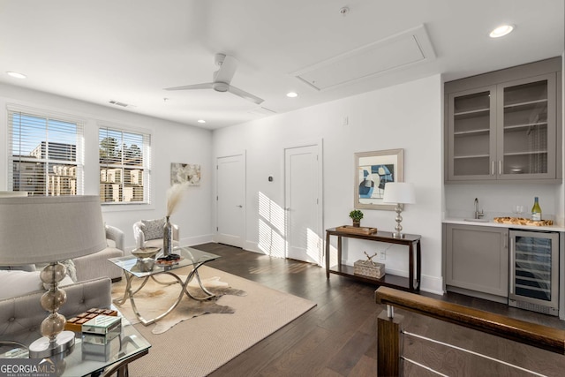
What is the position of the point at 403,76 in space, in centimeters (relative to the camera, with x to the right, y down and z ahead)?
(159, -147, 338)

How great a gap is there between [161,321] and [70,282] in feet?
2.92

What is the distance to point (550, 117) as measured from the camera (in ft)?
9.56

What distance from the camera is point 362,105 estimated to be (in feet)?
13.1

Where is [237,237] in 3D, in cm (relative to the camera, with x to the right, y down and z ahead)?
(-102, 113, 587)

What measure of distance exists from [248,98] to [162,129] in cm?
318

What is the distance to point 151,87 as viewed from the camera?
3.78m

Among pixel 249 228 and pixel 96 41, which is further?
pixel 249 228

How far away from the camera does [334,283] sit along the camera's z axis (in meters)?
3.63

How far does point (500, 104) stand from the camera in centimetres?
320

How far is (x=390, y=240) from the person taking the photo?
3264mm

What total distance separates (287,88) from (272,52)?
1.01m

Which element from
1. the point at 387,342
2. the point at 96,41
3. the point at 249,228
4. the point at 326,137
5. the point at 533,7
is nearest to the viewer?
the point at 387,342

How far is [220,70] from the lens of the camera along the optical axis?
280 centimetres

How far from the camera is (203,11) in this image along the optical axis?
2182 mm

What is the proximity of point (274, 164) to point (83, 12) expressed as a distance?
351 cm

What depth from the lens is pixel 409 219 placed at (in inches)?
140

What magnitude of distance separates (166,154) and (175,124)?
2.36 feet

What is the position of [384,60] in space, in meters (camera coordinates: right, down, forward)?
(1.18, -1.48, 2.97)

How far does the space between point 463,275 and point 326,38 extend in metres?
3.21

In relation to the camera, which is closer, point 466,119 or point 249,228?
point 466,119

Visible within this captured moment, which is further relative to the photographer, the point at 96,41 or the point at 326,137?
the point at 326,137

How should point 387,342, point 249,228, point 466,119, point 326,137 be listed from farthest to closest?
point 249,228, point 326,137, point 466,119, point 387,342
